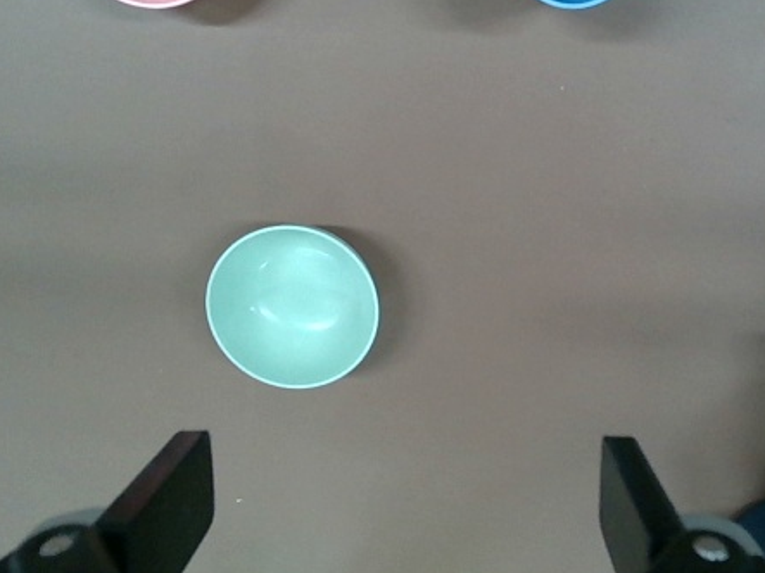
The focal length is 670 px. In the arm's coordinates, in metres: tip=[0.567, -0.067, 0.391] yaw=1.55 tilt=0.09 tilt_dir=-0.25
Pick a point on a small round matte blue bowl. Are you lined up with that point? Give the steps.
Small round matte blue bowl: pixel (292, 301)
Where the gripper would land: (448, 184)
Gap right in the image: about -0.132 m
Gap up in the image: about -0.097 m
Image right, in the arm's axes = (cos(yaw), sin(yaw)) = (cos(1.55), sin(1.55)) = (0.021, 1.000)
Image up, in the arm's axes = (-sin(yaw), cos(yaw)) = (-1.000, 0.021)
Move = gap right * image right + gap up * image up = -0.132 * (0.021, 1.000) + (-0.097) * (-1.000, 0.021) = (0.094, -0.134) m
Target = tip + move = (0.567, -0.067) + (0.094, -0.134) = (0.661, -0.201) m
Length of the move = sqrt(0.094^2 + (-0.134)^2) = 0.164 m
Lined up (within 0.02 m)? 0.164 >= 0.02, so no
